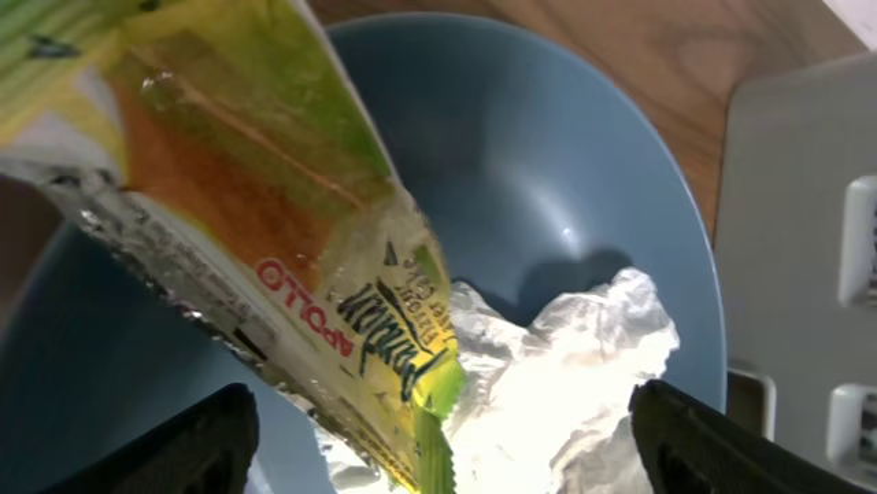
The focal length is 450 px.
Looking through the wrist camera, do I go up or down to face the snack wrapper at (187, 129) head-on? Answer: up
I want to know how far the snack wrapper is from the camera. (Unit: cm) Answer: 6.2
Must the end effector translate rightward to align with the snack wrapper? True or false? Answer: false
